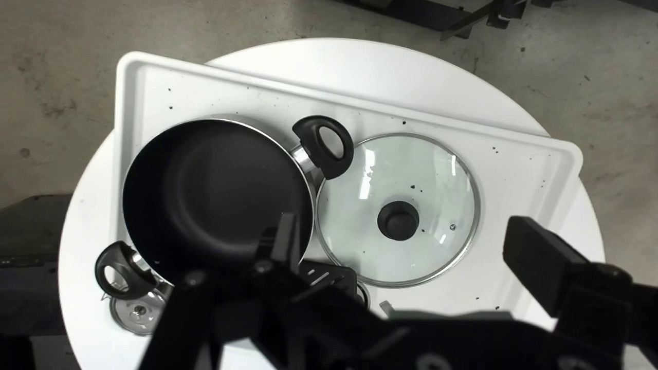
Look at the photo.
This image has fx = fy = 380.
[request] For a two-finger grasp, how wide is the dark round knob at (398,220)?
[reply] Close to 5.9 cm.
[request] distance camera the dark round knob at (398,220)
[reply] Depth: 54.3 cm.
